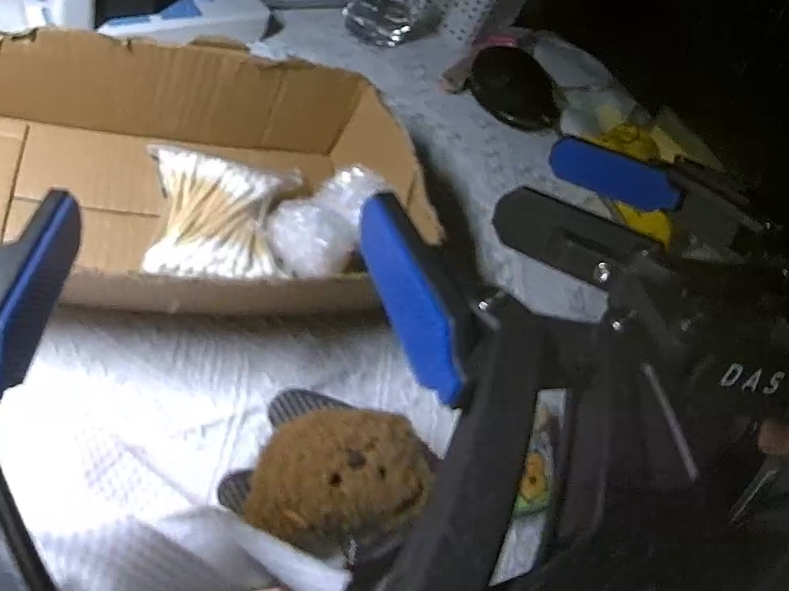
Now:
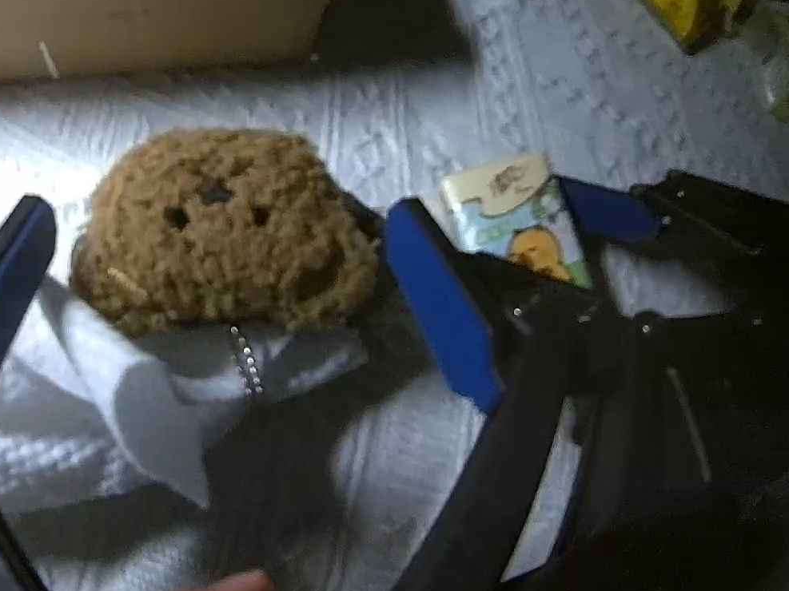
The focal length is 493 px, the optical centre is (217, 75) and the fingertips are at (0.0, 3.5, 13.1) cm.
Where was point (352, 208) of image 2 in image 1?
[427, 458]
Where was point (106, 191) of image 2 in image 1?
[279, 461]
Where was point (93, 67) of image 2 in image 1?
[205, 310]
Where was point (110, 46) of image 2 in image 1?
[229, 304]
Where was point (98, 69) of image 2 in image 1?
[209, 311]
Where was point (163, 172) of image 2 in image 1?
[326, 452]
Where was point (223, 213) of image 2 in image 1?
[362, 474]
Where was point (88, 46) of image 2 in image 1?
[210, 303]
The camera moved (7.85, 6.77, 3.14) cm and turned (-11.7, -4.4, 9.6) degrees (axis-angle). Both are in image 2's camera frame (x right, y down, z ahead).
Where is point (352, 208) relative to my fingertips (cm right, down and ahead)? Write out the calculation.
Match in image 1: (427, 458)
Lens distortion: too large to triangulate
Estimated depth ≈ 15.2 cm
Right of the camera ≈ 4.4 cm
Down from the camera ≈ 4.3 cm
Offset = (right, down, depth) - fingertips = (4.4, 4.3, 15.2) - (0.0, 3.5, 13.1) = (4.4, 0.8, 2.1) cm
Would closing now pinch that exact spot? no
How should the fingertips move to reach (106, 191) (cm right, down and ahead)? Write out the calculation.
Match in image 1: (279, 461)
Lens distortion: too large to triangulate
Estimated depth ≈ 11.7 cm
Right of the camera ≈ -2.7 cm
Down from the camera ≈ 2.9 cm
Offset = (right, down, depth) - fingertips = (-2.7, 2.9, 11.7) - (0.0, 3.5, 13.1) = (-2.7, -0.6, -1.4) cm
Would closing now pinch that exact spot? maybe
